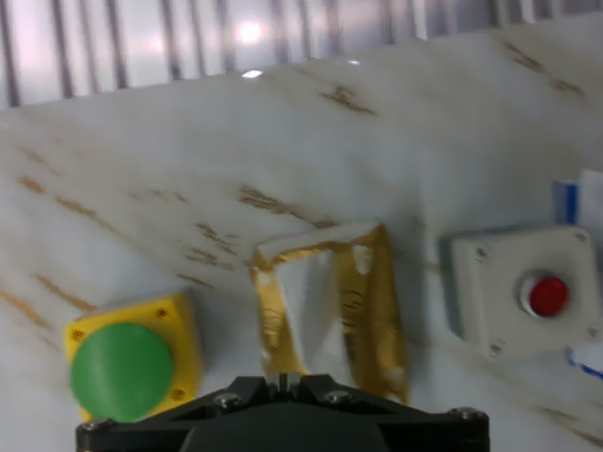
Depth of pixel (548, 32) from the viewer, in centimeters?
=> 43.5
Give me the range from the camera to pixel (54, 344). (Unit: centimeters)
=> 43.0
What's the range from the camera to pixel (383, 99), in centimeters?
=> 43.4
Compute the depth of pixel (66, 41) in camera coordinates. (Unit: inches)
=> 16.9
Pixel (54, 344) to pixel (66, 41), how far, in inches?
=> 8.8
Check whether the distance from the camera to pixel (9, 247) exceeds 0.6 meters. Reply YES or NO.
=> NO
